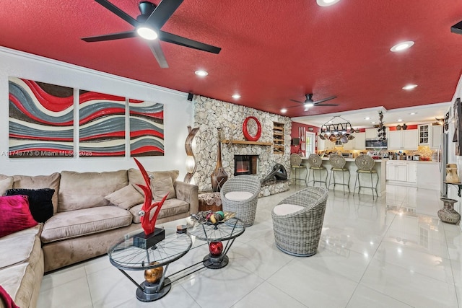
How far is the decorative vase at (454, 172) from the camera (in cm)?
333.4
